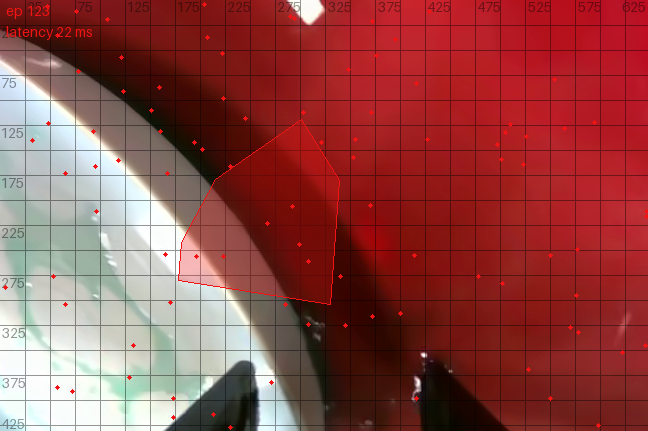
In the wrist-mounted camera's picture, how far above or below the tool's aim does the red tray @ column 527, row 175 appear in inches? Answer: 1.9 inches up
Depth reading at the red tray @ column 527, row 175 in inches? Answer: 2.8 inches
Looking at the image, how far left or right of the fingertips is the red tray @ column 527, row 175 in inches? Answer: 1.1 inches to the right
